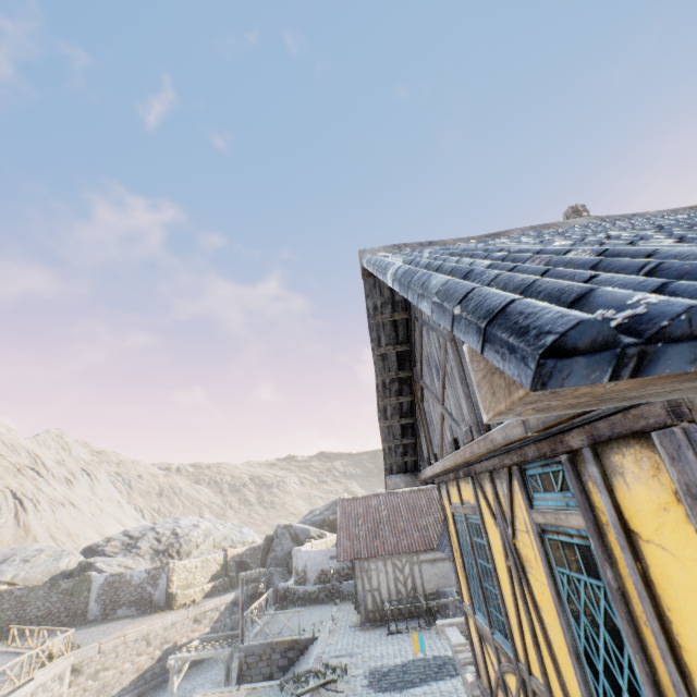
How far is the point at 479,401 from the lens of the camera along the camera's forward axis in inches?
40.3

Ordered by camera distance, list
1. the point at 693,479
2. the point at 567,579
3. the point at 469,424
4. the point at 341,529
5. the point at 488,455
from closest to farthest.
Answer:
the point at 693,479
the point at 567,579
the point at 488,455
the point at 469,424
the point at 341,529

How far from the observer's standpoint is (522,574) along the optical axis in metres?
3.06

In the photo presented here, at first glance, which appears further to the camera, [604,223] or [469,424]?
[604,223]

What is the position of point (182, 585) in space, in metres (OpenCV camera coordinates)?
(-13.66, 19.49, 28.67)

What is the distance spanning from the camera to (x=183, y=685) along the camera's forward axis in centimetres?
2161

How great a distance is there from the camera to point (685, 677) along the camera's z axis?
1.52 metres

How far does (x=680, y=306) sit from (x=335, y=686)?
16.5 m

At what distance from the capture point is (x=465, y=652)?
6.59 meters

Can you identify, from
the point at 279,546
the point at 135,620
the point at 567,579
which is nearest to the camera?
the point at 567,579

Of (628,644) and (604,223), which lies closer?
(628,644)

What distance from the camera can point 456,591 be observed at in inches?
684

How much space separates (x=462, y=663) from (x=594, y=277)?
7.71 m

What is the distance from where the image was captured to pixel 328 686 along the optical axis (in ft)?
39.8

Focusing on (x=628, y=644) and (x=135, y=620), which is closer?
(x=628, y=644)

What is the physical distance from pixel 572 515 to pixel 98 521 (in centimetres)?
8491

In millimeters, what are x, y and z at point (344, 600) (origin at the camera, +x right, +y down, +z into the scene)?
(-248, 16424, 22703)

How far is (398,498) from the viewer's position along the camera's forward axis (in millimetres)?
22125

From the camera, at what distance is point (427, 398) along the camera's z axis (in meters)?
5.00

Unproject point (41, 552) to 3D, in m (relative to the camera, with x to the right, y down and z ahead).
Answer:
(-28.40, 18.91, 32.28)

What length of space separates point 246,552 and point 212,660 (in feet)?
34.6

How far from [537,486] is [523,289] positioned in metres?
2.17

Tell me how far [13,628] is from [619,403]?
3502 centimetres
